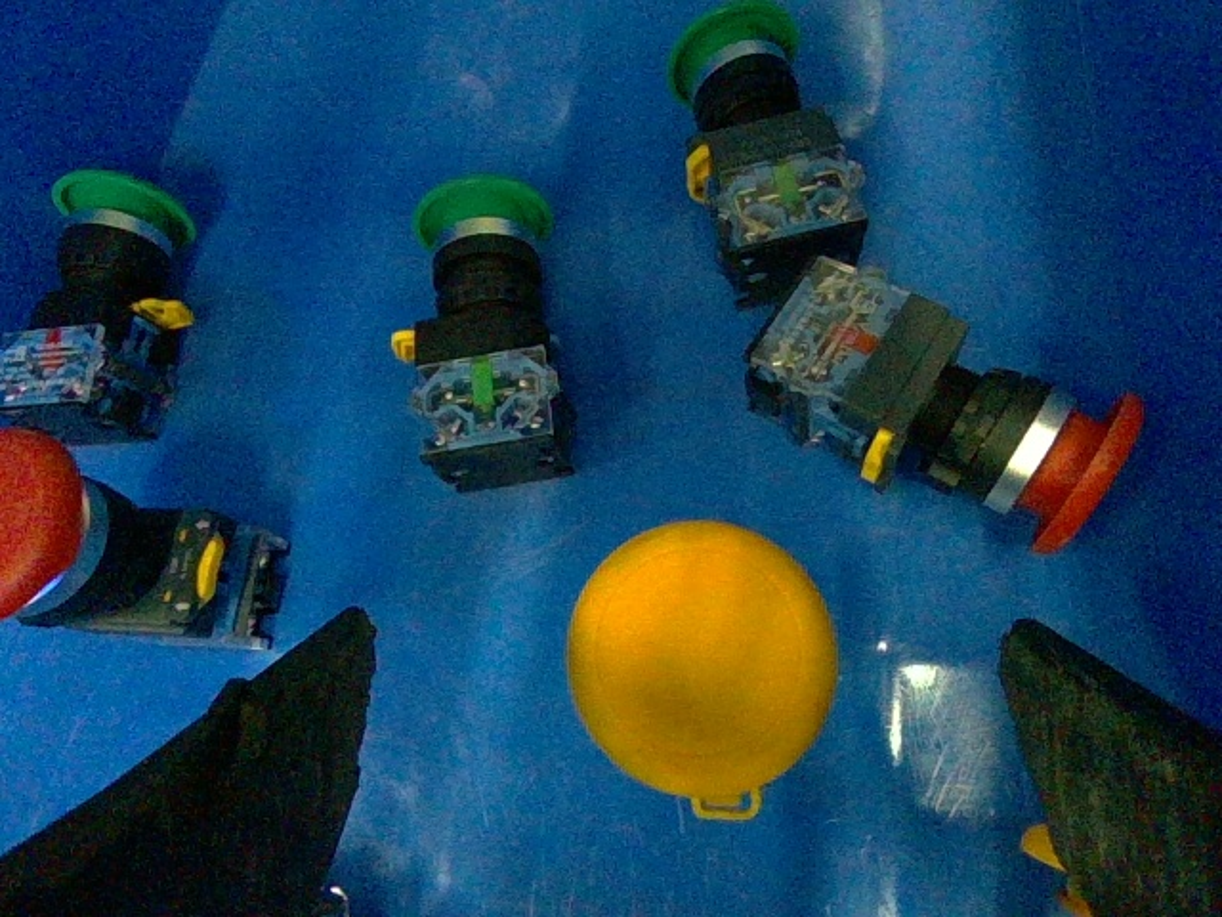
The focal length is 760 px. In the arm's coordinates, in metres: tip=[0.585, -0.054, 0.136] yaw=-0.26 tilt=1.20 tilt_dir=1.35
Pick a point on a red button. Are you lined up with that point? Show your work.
Red button: pixel (991, 430)
Where the gripper would land if lowered straight down: (677, 628)
Error right in the picture ≈ 0.067 m
Error up in the picture ≈ 0.056 m
Picture right, in the arm's axes = (cos(yaw), sin(yaw)) = (cos(-0.26), sin(-0.26)) = (0.966, -0.257)
Picture up, in the arm's axes = (-sin(yaw), cos(yaw)) = (0.257, 0.966)
Move = error right · picture right + error up · picture up = 0.067 · (0.966, -0.257) + 0.056 · (0.257, 0.966) = (0.079, 0.037) m
Target = tip + move = (0.585, -0.054) + (0.079, 0.037) = (0.664, -0.017) m
Length of the move = √(0.079² + 0.037²) = 0.087 m
Lined up (within 0.02 m)? 0.087 ≥ 0.02, so no
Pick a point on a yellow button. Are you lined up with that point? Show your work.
Yellow button: pixel (701, 656)
Where the gripper would land if lowered straight down: (677, 628)
Error right in the picture ≈ 0.004 m
Error up in the picture ≈ -0.003 m
Picture right, in the arm's axes = (cos(yaw), sin(yaw)) = (cos(-0.26), sin(-0.26)) = (0.966, -0.257)
Picture up, in the arm's axes = (-sin(yaw), cos(yaw)) = (0.257, 0.966)
Move = error right · picture right + error up · picture up = 0.004 · (0.966, -0.257) + (-0.003) · (0.257, 0.966) = (0.003, -0.004) m
Target = tip + move = (0.585, -0.054) + (0.003, -0.004) = (0.588, -0.058) m
Length of the move = √(0.003² + (-0.004)²) = 0.005 m
Lined up (within 0.02 m)? 0.005 < 0.02, so yes
